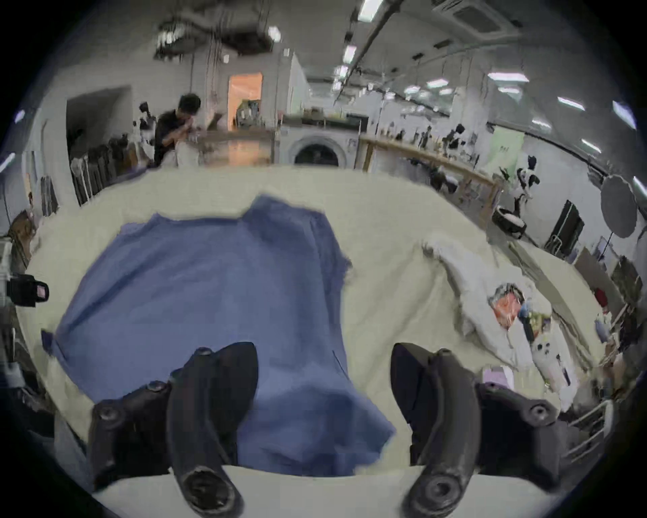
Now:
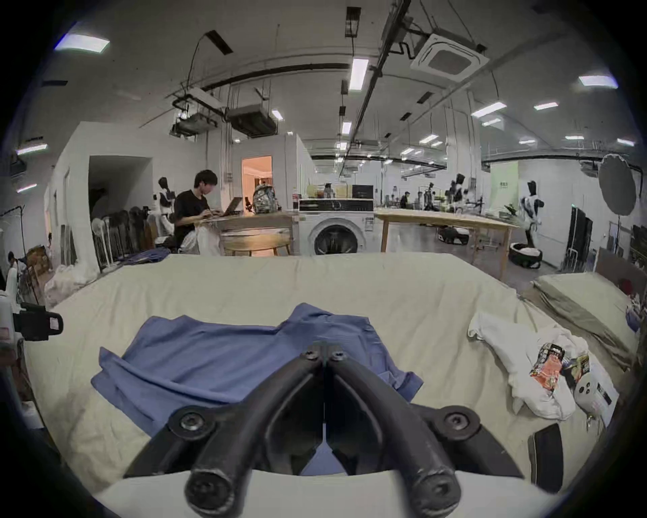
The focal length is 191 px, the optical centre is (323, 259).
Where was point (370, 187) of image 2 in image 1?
[365, 118]
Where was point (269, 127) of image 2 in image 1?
[263, 47]
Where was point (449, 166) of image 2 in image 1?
[453, 116]
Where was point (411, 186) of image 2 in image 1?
[409, 126]
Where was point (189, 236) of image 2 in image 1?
[168, 154]
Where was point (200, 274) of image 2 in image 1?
[175, 182]
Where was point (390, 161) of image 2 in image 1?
[392, 96]
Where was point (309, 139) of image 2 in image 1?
[307, 61]
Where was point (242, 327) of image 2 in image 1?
[206, 216]
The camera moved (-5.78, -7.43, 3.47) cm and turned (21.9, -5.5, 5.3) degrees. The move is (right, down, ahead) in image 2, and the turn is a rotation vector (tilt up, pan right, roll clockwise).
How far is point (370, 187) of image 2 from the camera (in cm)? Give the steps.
Match in image 1: (365, 118)
Lens distortion: too large to triangulate
Depth by eye ≈ 758.7 cm
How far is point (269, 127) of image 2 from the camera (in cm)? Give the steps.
Match in image 1: (263, 47)
Lens distortion: too large to triangulate
Depth by eye ≈ 498.0 cm
